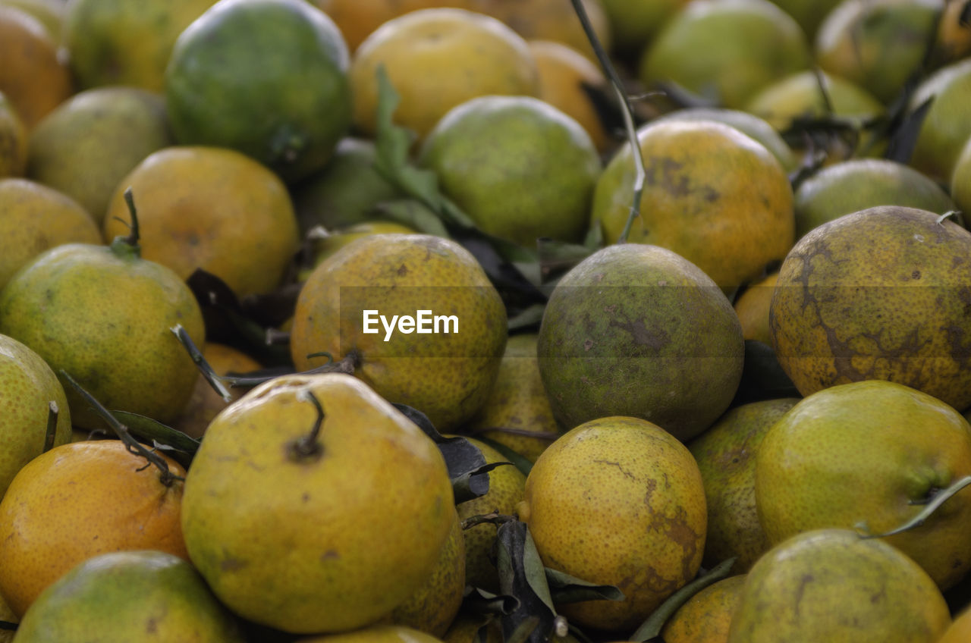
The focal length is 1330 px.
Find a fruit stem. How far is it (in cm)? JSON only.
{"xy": [125, 434], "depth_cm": 34.1}
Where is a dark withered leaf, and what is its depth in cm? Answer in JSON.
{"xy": [233, 321], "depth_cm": 46.0}
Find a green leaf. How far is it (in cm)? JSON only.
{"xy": [450, 214], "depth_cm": 48.3}
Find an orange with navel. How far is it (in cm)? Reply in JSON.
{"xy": [211, 216], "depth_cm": 46.9}
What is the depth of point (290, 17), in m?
0.51
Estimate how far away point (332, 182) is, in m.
0.53
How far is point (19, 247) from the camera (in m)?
0.44
